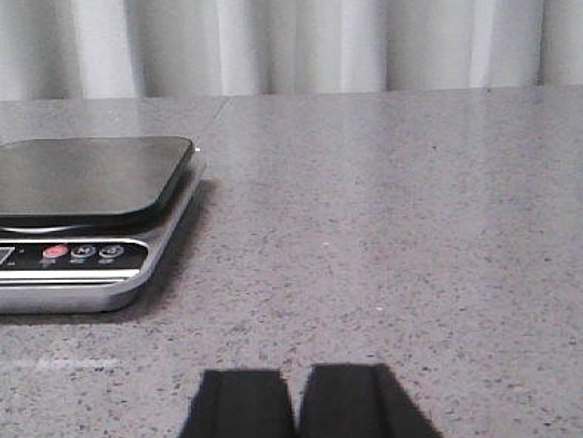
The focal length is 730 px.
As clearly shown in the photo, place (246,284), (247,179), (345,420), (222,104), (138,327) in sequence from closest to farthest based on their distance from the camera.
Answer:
(345,420) → (138,327) → (246,284) → (247,179) → (222,104)

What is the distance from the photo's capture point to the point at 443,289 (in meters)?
0.363

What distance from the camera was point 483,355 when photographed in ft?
1.009

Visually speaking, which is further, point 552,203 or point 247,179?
point 247,179

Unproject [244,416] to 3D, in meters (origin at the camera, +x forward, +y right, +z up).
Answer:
(0.094, -0.006, -0.025)

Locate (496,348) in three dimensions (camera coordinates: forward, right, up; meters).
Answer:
(0.312, 0.087, -0.055)

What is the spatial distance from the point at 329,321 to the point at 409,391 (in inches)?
2.44

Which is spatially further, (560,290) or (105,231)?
(105,231)

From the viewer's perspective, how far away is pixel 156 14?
0.789 meters

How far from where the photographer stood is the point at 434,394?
284 mm

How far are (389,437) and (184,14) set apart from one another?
751mm

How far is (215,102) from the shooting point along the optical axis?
2.512ft

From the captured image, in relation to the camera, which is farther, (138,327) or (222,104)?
(222,104)

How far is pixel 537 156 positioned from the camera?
554 mm

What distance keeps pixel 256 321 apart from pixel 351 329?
0.146ft

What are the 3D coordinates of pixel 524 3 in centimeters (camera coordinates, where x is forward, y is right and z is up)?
(74.5, 23.5, 21.7)

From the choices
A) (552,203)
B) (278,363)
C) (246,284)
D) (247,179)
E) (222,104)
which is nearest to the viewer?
(278,363)

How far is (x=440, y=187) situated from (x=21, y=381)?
0.303 m

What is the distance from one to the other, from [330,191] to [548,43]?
0.399m

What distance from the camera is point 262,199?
490mm

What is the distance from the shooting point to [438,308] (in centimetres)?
34.6

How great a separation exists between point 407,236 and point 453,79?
405mm

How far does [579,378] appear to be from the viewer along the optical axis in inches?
11.43
